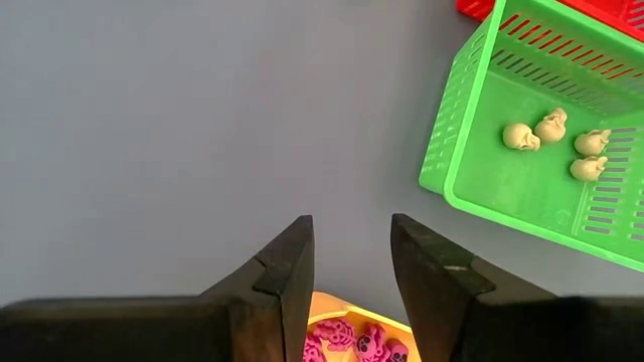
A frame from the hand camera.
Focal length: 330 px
**Question:** If the camera turned away from the cream skull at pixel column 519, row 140 by mistake, from which edge of the view would the cream skull leave, right or left?
**Answer:** right

**Question:** To slide the cream skull toward the centre of the photo, which side of it should you push on, left or right?
**Answer:** right

